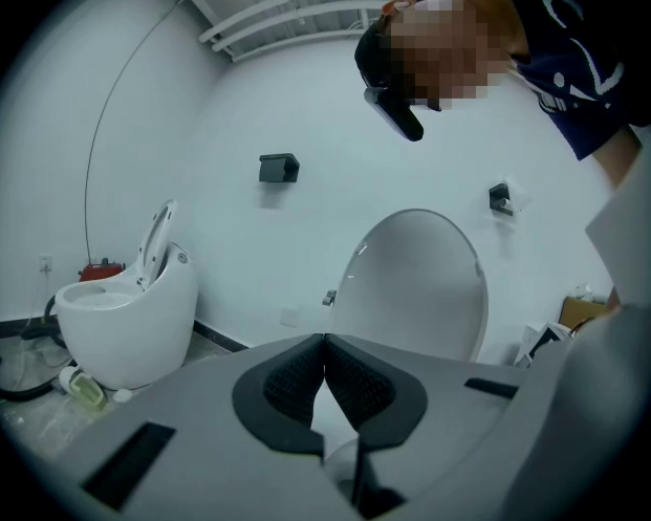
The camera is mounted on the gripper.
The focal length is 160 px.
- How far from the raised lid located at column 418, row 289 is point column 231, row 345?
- 110.1 centimetres
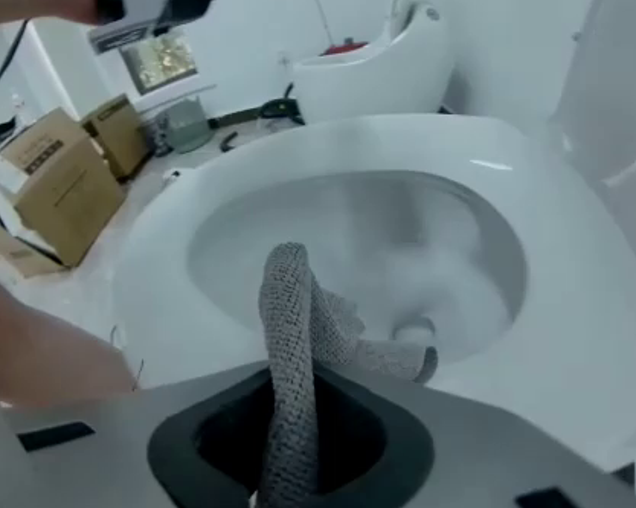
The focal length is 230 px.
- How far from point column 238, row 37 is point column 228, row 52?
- 14.0 centimetres
